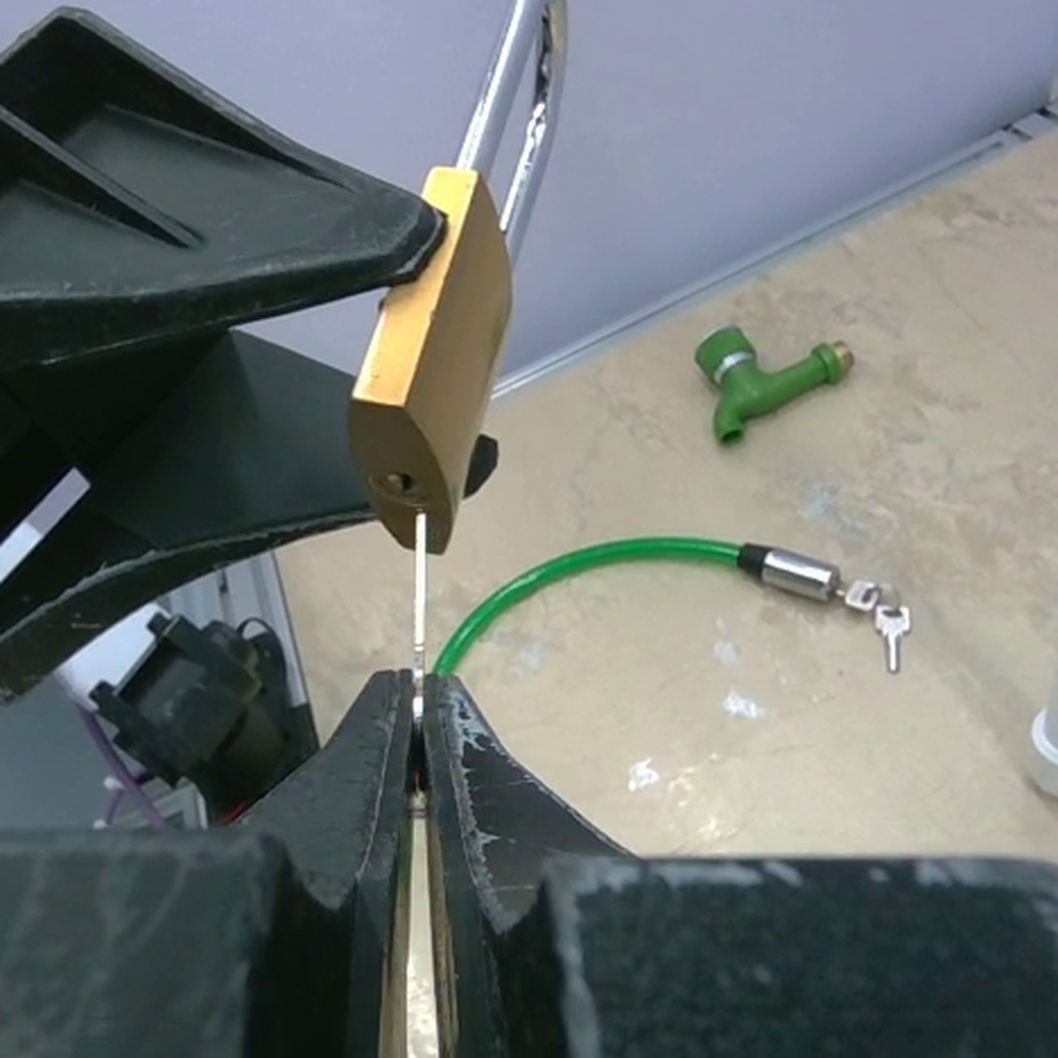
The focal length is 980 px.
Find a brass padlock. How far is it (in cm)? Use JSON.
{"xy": [426, 380], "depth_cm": 14.6}
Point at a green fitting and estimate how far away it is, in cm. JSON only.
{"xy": [758, 392], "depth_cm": 66.4}
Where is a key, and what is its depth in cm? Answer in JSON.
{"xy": [891, 616], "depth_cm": 55.7}
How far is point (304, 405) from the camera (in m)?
0.214
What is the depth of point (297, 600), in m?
0.733
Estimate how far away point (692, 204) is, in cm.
79.0
